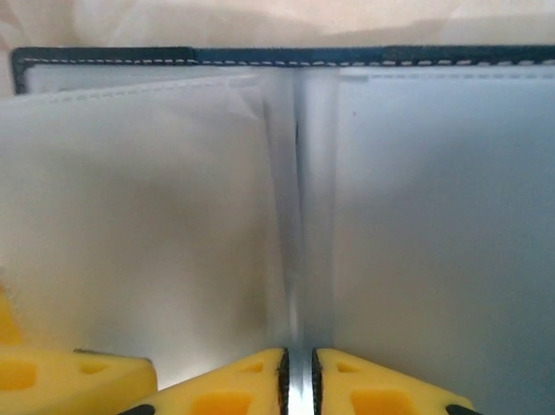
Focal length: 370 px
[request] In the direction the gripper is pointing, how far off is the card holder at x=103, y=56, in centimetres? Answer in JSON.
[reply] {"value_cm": 3.0}
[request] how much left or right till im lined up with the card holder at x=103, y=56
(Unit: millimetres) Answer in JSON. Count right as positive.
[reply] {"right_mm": -48}
